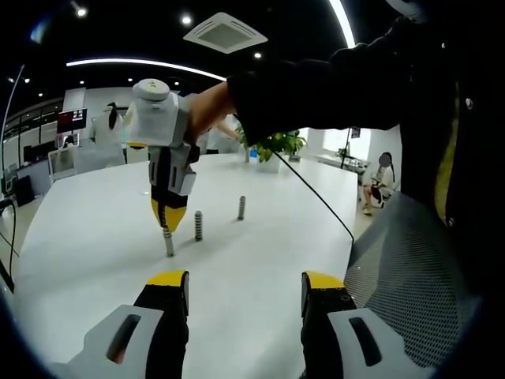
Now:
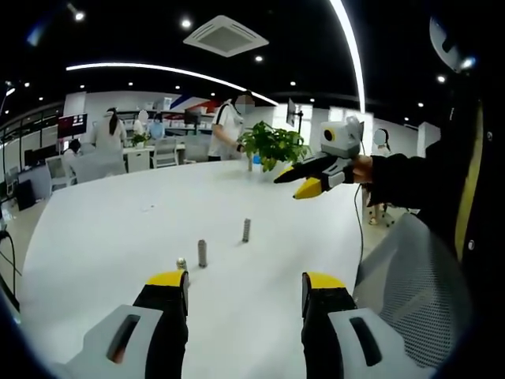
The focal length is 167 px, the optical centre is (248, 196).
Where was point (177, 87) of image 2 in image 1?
[176, 83]
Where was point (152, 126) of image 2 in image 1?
hidden
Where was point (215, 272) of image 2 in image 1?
[210, 244]
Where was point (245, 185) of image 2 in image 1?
[242, 174]
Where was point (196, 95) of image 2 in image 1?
[194, 92]
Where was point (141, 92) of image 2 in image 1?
hidden
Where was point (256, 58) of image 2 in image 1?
[254, 55]
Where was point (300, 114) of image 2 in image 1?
hidden
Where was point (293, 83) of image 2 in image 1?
hidden
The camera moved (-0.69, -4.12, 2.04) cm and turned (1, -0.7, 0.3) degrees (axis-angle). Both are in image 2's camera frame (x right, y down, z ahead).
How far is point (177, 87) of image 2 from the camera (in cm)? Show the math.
Same point in image 1: (176, 83)
Lens distortion: too large to triangulate
Depth ~ 458.2 cm
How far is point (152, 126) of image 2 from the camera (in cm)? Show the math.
Same point in image 1: hidden, so can't triangulate
Depth ~ 353.2 cm
